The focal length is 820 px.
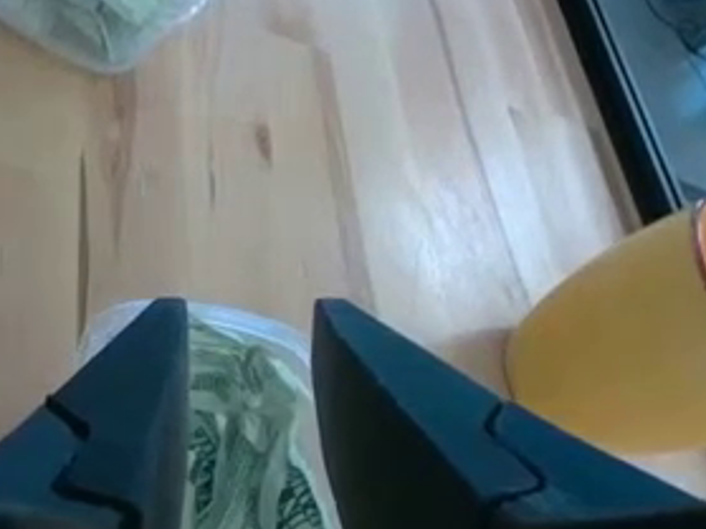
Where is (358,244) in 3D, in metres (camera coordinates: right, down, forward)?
(0.001, -0.009, 0.363)

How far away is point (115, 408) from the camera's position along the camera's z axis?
7.2cm

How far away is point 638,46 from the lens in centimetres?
307.6

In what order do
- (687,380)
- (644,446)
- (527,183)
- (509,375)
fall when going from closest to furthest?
1. (687,380)
2. (644,446)
3. (509,375)
4. (527,183)

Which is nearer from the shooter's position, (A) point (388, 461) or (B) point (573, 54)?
(A) point (388, 461)

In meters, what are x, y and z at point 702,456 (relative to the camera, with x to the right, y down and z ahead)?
(0.169, 0.094, 0.457)

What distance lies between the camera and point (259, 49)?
0.378m

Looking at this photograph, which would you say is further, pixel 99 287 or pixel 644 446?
pixel 644 446

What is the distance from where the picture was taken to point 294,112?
0.375m

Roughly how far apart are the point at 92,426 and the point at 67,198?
0.225 metres

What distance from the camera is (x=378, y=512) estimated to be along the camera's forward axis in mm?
89

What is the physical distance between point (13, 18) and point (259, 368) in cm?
16.5

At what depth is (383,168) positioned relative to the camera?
1.305 ft

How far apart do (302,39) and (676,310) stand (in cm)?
20.3

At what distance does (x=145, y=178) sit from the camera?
30.3 cm

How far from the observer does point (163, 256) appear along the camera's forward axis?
0.293 meters

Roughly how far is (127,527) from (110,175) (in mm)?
254

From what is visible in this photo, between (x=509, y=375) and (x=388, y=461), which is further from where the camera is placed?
(x=509, y=375)

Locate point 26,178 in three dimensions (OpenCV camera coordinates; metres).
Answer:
(-0.112, -0.029, 0.268)

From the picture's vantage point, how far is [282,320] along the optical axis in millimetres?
317

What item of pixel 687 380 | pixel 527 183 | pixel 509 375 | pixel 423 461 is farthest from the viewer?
pixel 527 183

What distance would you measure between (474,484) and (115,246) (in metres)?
0.232

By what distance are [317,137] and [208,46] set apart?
0.211 feet
